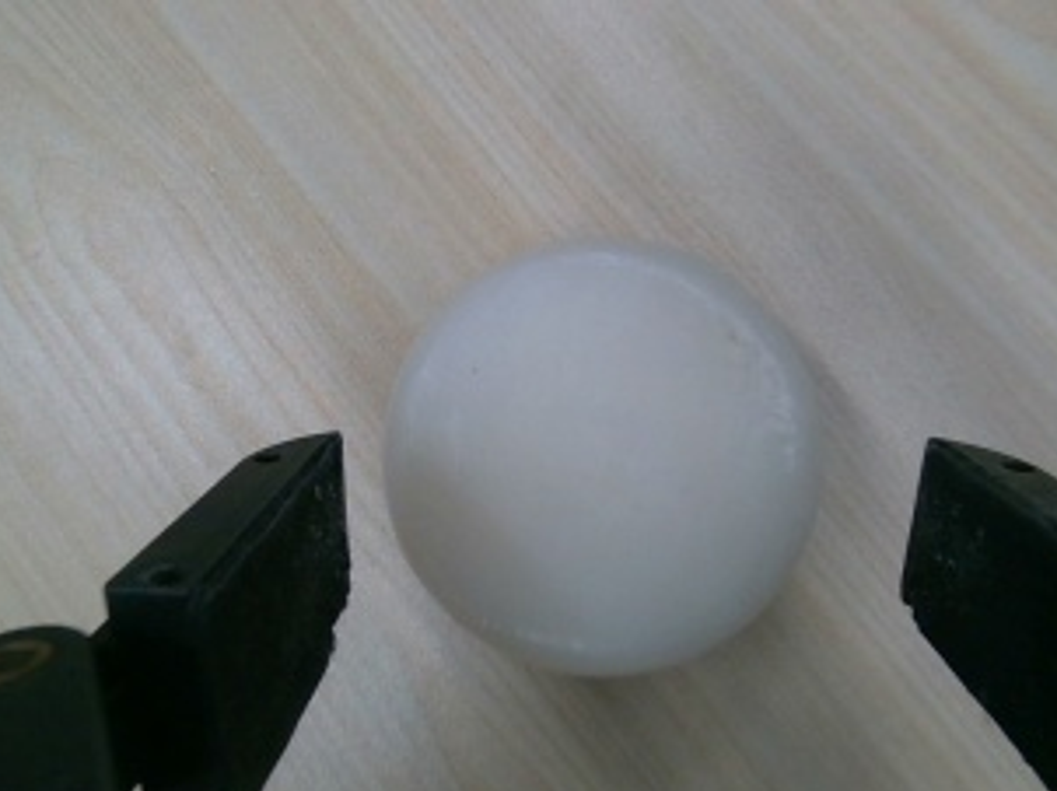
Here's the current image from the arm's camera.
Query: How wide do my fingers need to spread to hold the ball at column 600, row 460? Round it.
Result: 6 centimetres
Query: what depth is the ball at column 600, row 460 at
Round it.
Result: 11 centimetres
